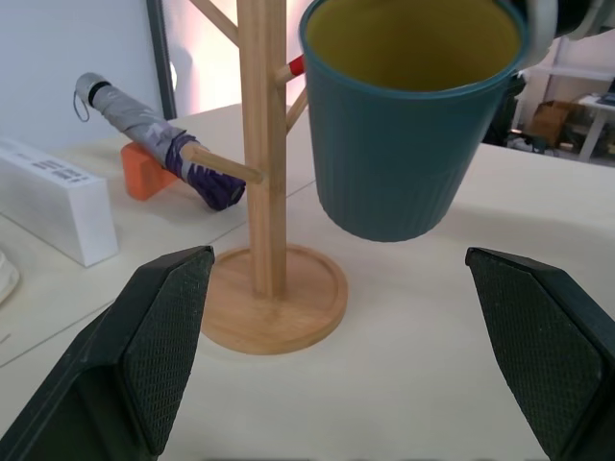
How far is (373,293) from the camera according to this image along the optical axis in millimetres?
316

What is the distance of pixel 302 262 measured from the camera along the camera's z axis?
0.335m

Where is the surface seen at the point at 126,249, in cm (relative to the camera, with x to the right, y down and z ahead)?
(-17.4, 1.7, 36.4)

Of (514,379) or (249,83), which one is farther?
(249,83)

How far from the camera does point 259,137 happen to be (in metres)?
0.239

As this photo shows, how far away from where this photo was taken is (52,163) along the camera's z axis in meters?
0.367

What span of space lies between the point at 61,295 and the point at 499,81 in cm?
33.6

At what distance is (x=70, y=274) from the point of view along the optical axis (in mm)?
329

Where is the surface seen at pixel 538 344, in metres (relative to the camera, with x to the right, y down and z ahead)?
(0.045, 0.022, 0.072)

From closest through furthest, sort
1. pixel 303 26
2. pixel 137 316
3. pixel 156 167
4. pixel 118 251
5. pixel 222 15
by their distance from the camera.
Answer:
pixel 137 316, pixel 303 26, pixel 222 15, pixel 118 251, pixel 156 167

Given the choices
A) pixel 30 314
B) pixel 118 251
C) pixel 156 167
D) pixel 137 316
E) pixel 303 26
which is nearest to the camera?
pixel 137 316

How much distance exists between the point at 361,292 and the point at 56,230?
287 mm

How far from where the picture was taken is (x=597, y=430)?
61 mm

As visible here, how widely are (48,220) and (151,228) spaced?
0.092 m

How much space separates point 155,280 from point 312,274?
255 mm

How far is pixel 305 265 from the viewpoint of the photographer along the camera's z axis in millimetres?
331

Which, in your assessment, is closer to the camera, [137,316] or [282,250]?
[137,316]

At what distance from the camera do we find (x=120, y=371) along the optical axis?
0.057m

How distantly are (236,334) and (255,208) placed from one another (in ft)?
0.296

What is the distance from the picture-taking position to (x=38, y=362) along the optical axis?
24.9cm

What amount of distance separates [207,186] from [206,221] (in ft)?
0.132

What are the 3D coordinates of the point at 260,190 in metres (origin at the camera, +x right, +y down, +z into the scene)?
(-0.032, -0.028, 0.262)

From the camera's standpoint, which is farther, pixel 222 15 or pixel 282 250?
pixel 282 250
